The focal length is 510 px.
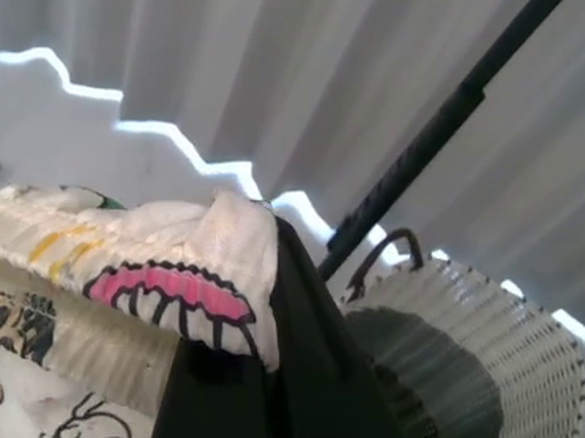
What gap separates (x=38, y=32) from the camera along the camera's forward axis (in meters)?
1.244

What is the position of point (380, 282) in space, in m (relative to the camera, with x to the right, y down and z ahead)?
(0.119, 0.089, 0.736)

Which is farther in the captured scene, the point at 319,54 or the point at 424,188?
the point at 424,188

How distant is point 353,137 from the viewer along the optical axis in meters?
1.232

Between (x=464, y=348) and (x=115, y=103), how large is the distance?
1.005 metres

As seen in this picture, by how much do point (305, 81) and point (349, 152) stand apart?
20.5 cm

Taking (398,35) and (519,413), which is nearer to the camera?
(519,413)

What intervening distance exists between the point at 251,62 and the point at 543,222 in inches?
29.78

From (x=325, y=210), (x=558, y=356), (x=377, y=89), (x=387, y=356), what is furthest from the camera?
(x=325, y=210)

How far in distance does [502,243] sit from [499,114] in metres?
0.365

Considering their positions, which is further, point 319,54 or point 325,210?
point 325,210

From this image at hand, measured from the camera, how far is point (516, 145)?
1160 millimetres

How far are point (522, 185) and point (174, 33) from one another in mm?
848

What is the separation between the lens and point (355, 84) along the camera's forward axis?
3.737 ft

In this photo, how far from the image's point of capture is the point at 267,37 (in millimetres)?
1109

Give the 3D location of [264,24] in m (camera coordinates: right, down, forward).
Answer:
(-0.063, -0.406, 1.087)

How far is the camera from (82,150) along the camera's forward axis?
120.3cm

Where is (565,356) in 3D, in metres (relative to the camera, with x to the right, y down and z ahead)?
(0.398, 0.206, 0.821)

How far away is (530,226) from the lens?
4.217 ft

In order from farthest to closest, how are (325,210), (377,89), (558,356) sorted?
1. (325,210)
2. (377,89)
3. (558,356)

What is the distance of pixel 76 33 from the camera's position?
1.196 m

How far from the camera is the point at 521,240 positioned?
131.8 centimetres

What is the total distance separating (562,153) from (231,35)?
2.393 feet
